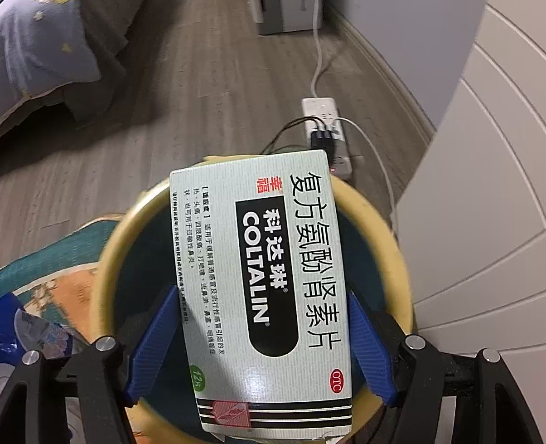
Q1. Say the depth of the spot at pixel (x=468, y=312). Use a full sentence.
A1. Seen from the camera, the spot at pixel (x=468, y=312) lies at a depth of 250 millimeters.

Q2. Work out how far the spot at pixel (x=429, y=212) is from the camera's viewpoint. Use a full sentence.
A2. Seen from the camera, the spot at pixel (x=429, y=212) lies at a depth of 334 millimeters.

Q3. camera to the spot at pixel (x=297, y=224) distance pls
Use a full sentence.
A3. The spot at pixel (x=297, y=224) is at a depth of 107 millimeters.

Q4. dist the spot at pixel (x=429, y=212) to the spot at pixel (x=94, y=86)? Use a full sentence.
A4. distance from the spot at pixel (x=429, y=212) to the spot at pixel (x=94, y=86) is roughly 889 millimeters

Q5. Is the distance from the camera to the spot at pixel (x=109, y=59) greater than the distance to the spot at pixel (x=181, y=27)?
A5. no

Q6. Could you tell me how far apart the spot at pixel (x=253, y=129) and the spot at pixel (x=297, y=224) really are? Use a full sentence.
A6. The actual distance between the spot at pixel (x=253, y=129) and the spot at pixel (x=297, y=224) is close to 551 millimeters.

